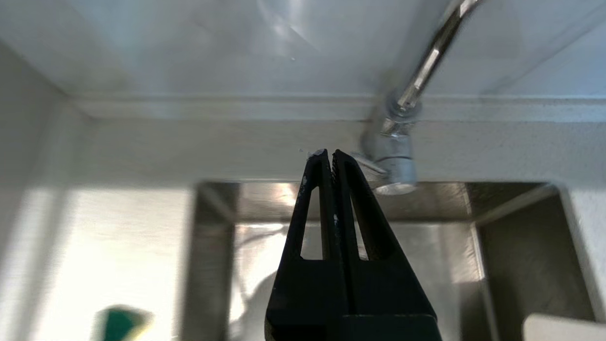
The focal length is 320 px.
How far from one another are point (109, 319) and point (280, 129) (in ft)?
1.07

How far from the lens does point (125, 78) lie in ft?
1.31

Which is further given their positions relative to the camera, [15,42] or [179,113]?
[179,113]

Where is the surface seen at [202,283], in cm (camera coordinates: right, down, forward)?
(-14.7, 16.5, 45.9)

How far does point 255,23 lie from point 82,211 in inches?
13.48

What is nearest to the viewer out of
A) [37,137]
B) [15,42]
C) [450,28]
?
[450,28]

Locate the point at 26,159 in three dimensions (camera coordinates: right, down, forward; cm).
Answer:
(-34.0, -1.4, 38.8)

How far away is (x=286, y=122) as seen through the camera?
1.578 ft

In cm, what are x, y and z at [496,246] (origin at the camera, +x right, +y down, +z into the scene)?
(34.1, 13.5, 55.4)

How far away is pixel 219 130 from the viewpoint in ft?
1.57

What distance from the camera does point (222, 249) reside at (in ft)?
1.82

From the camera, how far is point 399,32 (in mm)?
331

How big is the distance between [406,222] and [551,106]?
30.1cm

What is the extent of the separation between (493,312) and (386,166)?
0.41 m

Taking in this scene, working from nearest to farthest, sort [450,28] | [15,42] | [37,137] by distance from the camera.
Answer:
[450,28] < [15,42] < [37,137]

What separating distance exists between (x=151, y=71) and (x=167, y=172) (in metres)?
0.14

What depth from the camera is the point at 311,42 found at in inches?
13.69

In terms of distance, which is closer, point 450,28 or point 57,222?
point 450,28

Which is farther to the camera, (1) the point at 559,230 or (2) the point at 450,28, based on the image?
(1) the point at 559,230

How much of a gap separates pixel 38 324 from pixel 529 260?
67.2cm

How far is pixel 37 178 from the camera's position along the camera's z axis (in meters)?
0.40

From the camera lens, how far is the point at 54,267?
403 millimetres

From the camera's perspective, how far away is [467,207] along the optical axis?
1.796 feet
